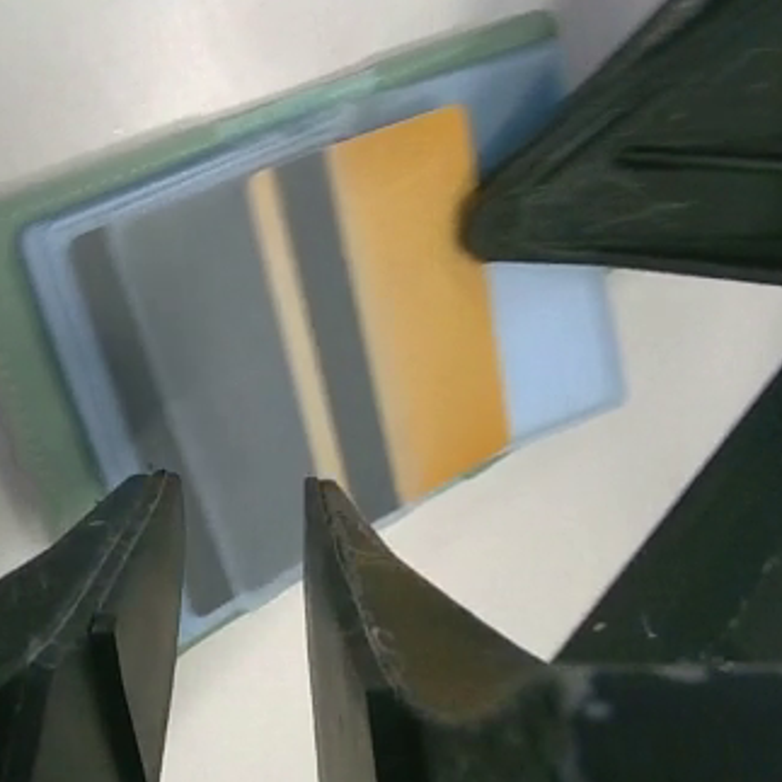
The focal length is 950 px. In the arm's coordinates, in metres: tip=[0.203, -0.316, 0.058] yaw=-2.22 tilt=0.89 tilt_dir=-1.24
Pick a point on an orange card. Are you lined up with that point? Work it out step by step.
Orange card: pixel (417, 291)
Spot straight below the gripper: (131, 435)
Error right in the picture ≈ 0.066 m
Error up in the picture ≈ 0.025 m
Picture right, in the arm's axes = (cos(yaw), sin(yaw)) = (cos(-2.22), sin(-2.22)) = (-0.605, -0.797)
Picture up, in the arm's axes = (-sin(yaw), cos(yaw)) = (0.797, -0.605)
Move = error right · picture right + error up · picture up = 0.066 · (-0.605, -0.797) + 0.025 · (0.797, -0.605) = (-0.020, -0.068) m
Target = tip + move = (0.203, -0.316) + (-0.020, -0.068) = (0.183, -0.384) m
Length of the move = √((-0.020)² + (-0.068)²) = 0.071 m
Lined up (within 0.02 m)? 0.071 ≥ 0.02, so no
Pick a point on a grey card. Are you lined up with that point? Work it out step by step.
Grey card: pixel (199, 364)
Spot straight below the gripper: (131, 435)
Error right in the picture ≈ 0.014 m
Error up in the picture ≈ 0.013 m
Picture right, in the arm's axes = (cos(yaw), sin(yaw)) = (cos(-2.22), sin(-2.22)) = (-0.605, -0.797)
Picture up, in the arm's axes = (-sin(yaw), cos(yaw)) = (0.797, -0.605)
Move = error right · picture right + error up · picture up = 0.014 · (-0.605, -0.797) + 0.013 · (0.797, -0.605) = (0.002, -0.019) m
Target = tip + move = (0.203, -0.316) + (0.002, -0.019) = (0.205, -0.335) m
Length of the move = √(0.002² + (-0.019)²) = 0.019 m
Lined up (within 0.02 m)? 0.019 < 0.02, so yes
